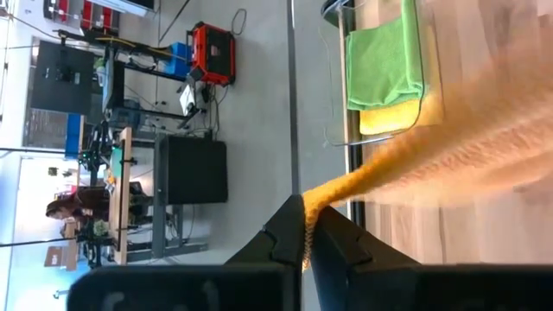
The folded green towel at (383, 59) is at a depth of 0.49 m.
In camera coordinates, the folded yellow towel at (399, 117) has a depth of 0.47 m.
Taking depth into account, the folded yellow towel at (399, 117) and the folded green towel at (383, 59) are 0.11 m apart.
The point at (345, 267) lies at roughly 0.06 m from the camera.
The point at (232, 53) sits 2.68 m from the camera.
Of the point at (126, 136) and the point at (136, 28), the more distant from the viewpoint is the point at (136, 28).
